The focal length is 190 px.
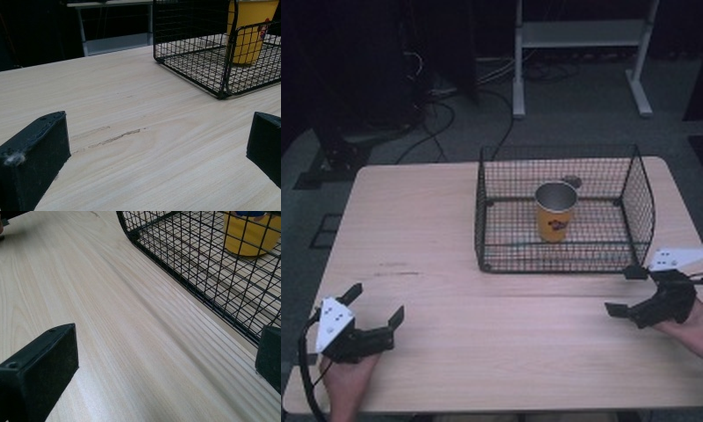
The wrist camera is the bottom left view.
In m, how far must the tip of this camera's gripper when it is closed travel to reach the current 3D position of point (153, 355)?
0.07

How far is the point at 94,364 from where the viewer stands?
18.0cm

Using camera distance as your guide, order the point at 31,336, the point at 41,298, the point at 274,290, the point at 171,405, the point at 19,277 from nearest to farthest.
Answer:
the point at 171,405
the point at 274,290
the point at 31,336
the point at 41,298
the point at 19,277

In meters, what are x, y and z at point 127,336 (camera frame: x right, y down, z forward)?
(-0.013, 0.020, 0.192)

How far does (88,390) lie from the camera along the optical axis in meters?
0.17

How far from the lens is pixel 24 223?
44.4 cm

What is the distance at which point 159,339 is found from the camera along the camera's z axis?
18.3 centimetres

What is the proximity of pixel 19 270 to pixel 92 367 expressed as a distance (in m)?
0.24

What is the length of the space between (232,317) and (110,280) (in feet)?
0.51

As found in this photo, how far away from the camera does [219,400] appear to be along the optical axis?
0.14 metres

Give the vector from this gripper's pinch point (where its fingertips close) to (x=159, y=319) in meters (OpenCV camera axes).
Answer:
(0.007, -0.005, 0.085)

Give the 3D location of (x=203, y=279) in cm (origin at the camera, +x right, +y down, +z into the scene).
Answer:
(7.2, -4.3, 21.6)

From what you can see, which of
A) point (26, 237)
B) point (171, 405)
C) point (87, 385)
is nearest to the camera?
point (171, 405)

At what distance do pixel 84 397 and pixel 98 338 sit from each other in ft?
0.19

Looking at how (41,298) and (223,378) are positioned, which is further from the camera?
(41,298)

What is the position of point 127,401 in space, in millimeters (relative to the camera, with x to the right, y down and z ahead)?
(-10, 68, 153)

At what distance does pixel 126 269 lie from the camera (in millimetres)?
262

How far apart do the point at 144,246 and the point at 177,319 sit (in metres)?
0.13

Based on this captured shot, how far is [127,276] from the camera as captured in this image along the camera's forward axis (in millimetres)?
251

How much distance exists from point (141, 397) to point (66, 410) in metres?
0.06

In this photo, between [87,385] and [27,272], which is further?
[27,272]

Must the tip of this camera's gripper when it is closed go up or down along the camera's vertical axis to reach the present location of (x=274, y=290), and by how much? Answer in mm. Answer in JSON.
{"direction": "up", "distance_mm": 35}

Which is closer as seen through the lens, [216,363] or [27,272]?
[216,363]

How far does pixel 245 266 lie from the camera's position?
0.22 meters

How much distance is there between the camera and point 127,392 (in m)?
0.16

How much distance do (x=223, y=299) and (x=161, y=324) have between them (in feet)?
0.22

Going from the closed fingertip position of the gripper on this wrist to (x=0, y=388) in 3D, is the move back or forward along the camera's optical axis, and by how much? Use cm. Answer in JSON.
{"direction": "back", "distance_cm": 5.6}
